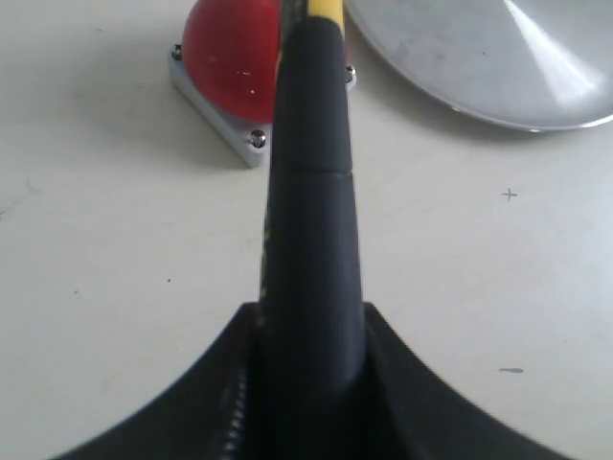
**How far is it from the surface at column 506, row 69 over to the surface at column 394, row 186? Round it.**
approx. 13 centimetres

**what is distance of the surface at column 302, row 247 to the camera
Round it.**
approx. 10 centimetres

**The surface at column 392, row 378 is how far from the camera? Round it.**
approx. 8 centimetres

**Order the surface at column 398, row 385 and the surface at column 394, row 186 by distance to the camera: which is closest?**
the surface at column 398, row 385

